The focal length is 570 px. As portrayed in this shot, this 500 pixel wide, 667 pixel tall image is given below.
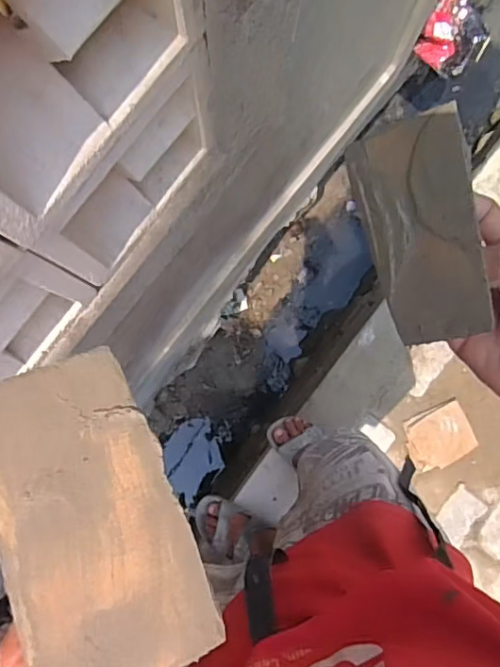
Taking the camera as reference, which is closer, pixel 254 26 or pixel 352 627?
pixel 352 627

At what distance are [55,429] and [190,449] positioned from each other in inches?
54.54

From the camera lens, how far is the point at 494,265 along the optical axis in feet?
0.981

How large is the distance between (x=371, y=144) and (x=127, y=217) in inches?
12.27

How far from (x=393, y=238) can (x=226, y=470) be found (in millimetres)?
1436

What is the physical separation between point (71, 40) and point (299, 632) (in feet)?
1.288

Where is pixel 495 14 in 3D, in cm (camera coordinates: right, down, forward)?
(76.1, -98.7, 172.5)

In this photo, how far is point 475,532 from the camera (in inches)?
54.52

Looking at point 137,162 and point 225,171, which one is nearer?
point 137,162

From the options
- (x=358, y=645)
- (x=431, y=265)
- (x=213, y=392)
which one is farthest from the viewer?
(x=213, y=392)

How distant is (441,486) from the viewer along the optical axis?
4.580 ft

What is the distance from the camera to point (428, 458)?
138.5 centimetres

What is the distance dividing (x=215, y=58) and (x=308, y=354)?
1306mm

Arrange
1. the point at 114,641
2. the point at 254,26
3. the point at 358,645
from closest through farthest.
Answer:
the point at 114,641
the point at 358,645
the point at 254,26

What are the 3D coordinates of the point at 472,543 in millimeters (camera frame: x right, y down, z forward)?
(550, 520, 1383)

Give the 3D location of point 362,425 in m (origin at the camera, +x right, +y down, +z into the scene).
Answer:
(0.273, 0.221, 1.365)

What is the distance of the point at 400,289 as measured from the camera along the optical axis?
0.317m

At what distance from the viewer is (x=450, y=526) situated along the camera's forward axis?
4.552 feet

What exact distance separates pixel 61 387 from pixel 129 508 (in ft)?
0.244

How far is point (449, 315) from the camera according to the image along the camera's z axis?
304 mm

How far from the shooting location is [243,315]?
1.694m

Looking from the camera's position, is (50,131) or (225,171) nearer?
(50,131)

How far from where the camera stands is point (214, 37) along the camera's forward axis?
41.8 centimetres
